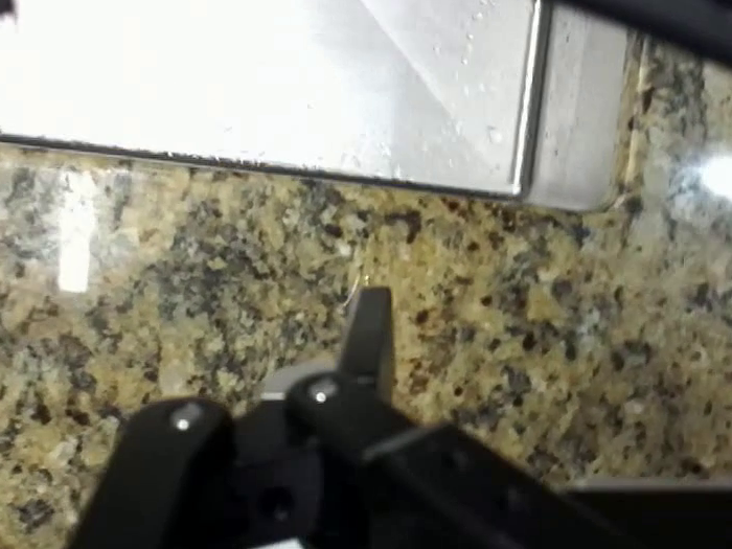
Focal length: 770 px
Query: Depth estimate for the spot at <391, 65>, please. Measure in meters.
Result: around 0.47 m
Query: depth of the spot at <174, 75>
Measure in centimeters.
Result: around 46 cm
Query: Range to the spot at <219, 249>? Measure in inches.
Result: around 12 in
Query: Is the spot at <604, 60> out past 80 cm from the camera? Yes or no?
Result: no
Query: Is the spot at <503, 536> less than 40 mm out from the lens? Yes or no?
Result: no
